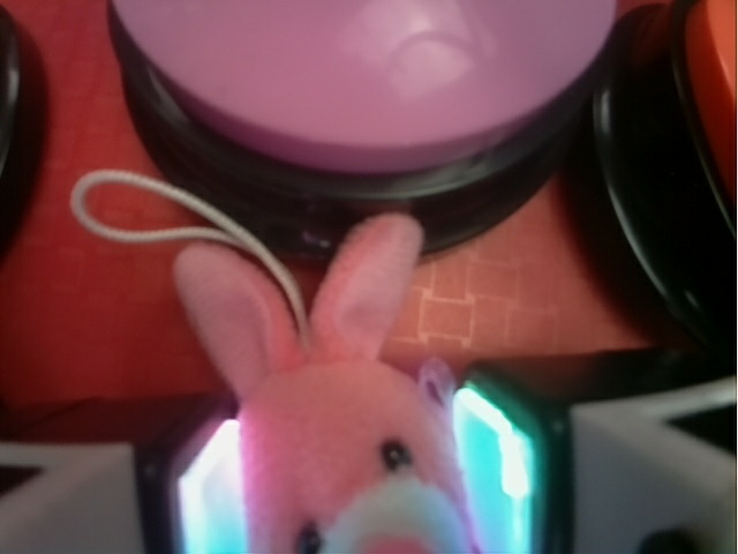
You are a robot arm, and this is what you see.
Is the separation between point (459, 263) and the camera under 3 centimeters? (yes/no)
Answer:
no
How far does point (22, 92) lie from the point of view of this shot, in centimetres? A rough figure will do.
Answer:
7
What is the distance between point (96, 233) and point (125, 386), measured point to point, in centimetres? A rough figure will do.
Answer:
3
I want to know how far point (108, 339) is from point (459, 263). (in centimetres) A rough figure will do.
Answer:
7
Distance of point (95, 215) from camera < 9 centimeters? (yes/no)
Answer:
yes
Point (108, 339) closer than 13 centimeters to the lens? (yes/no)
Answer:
yes
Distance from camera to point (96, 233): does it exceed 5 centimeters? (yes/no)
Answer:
yes
